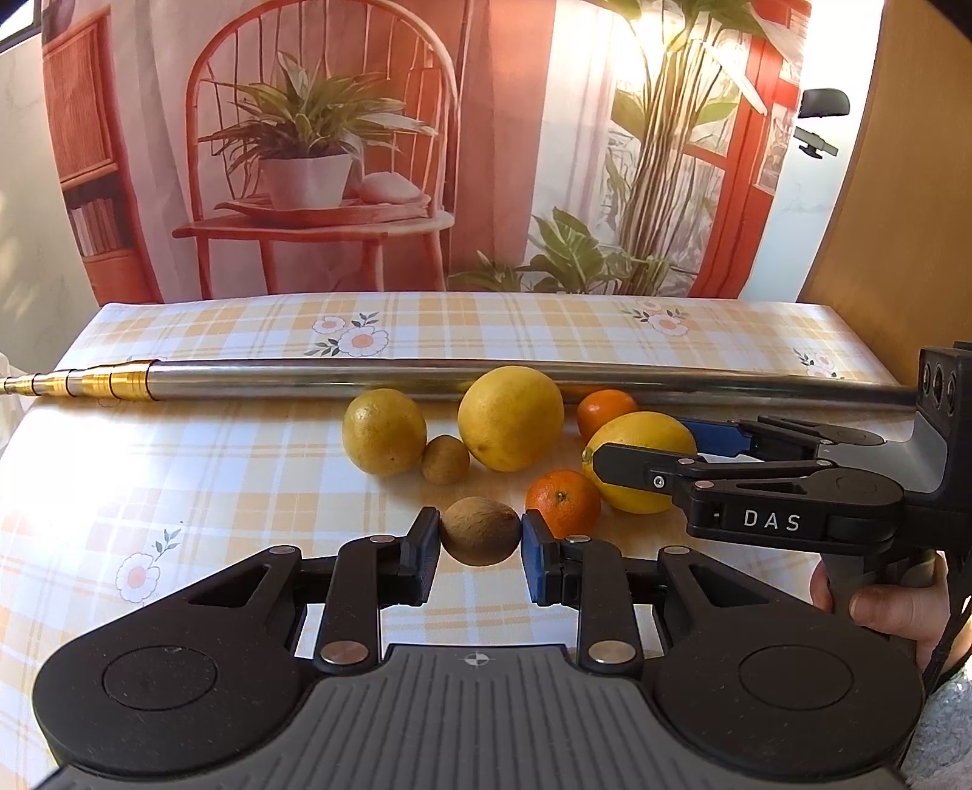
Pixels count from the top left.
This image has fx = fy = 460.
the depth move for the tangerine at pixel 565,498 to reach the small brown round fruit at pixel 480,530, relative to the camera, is closer
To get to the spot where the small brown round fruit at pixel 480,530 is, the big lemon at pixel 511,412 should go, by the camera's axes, 0.6 in left, 1.4 in down and 3.8 in back.
